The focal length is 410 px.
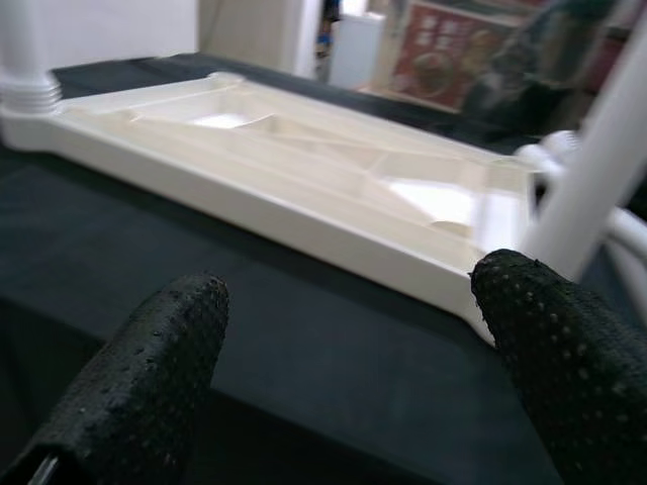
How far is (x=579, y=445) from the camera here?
67 millimetres

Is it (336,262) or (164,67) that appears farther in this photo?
(164,67)

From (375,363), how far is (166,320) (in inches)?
7.70

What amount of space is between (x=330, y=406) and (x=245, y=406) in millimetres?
45

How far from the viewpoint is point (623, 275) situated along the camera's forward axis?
411mm

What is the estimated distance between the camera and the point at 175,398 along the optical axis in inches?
2.73

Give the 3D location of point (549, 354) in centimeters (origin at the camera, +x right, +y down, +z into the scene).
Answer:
(4.0, 1.9, 7.4)

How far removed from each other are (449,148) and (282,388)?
0.451m

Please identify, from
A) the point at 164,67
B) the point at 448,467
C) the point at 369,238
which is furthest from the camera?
the point at 164,67

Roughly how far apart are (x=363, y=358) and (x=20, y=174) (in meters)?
0.345

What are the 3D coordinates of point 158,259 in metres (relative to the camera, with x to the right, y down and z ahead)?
(-0.124, 0.009, 0.296)

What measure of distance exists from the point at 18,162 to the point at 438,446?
1.407 ft

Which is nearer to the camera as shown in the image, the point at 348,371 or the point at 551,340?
the point at 551,340

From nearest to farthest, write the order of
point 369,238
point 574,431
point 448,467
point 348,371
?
point 574,431 → point 448,467 → point 348,371 → point 369,238

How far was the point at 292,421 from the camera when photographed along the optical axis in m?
0.208

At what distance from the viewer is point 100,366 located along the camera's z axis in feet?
0.208

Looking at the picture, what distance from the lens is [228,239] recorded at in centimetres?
32.9

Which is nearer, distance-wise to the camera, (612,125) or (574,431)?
(574,431)

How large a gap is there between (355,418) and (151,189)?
0.896 feet

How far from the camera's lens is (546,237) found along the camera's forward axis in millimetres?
249

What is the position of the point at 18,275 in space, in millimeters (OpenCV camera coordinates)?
(-198, 18, 259)

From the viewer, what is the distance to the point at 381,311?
290 mm

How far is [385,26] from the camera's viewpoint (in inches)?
36.68
